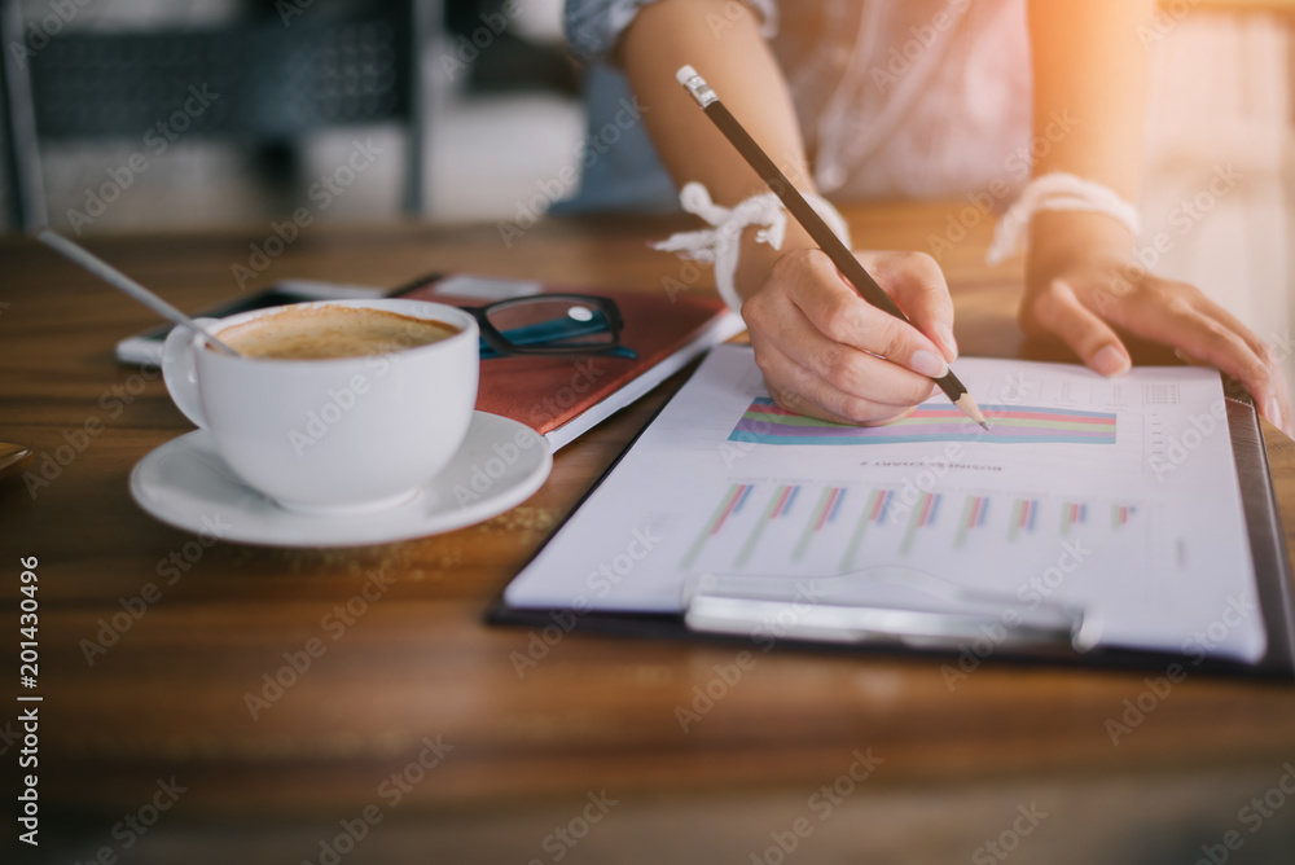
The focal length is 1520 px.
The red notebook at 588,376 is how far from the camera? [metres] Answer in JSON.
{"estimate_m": 0.618}
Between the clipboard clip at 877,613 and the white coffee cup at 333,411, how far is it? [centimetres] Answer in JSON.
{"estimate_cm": 17.2}
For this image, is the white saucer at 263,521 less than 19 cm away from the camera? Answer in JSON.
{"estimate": false}
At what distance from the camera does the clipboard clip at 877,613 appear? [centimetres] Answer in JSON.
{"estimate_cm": 42.4}
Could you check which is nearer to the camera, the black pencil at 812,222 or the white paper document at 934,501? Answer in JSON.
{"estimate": "white paper document"}
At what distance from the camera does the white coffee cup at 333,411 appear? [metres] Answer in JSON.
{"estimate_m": 0.460}
